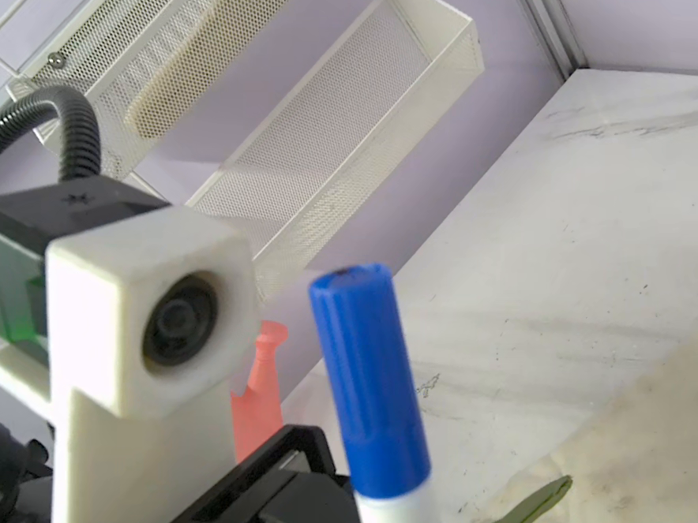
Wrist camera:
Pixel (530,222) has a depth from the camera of 556 millimeters.
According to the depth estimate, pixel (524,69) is 695 millimeters from the camera.
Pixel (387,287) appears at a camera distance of 78 millimeters.
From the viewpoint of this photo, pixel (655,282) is 404 millimeters away.
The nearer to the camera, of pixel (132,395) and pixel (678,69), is pixel (132,395).
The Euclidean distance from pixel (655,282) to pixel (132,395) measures 420 millimeters.
